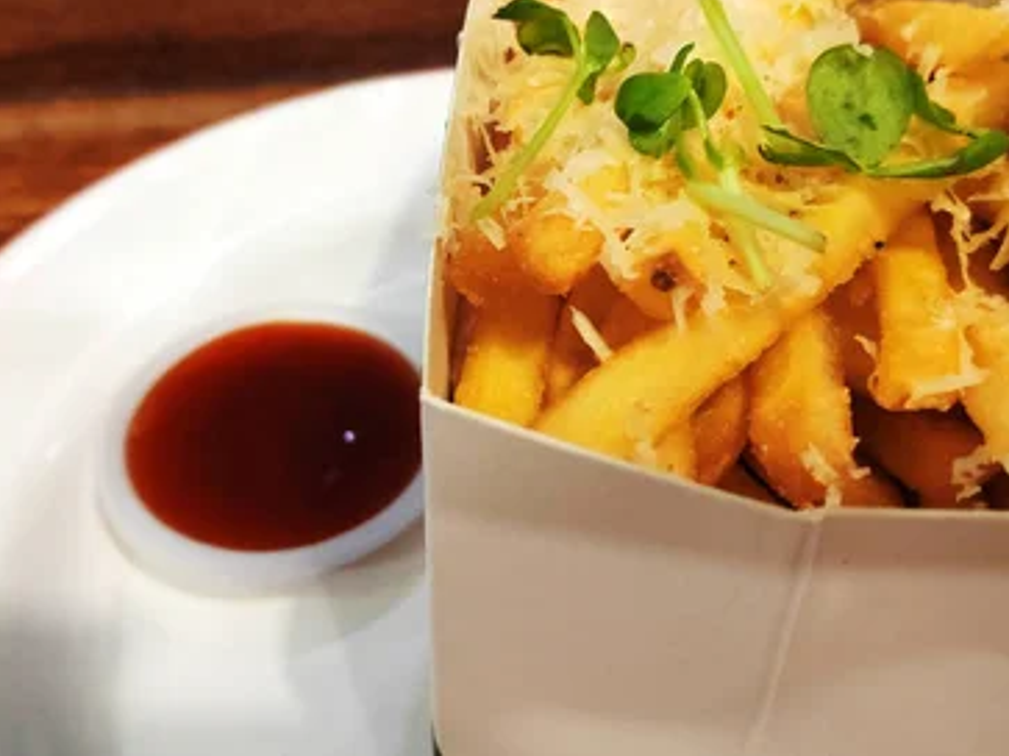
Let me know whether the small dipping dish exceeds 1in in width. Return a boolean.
true
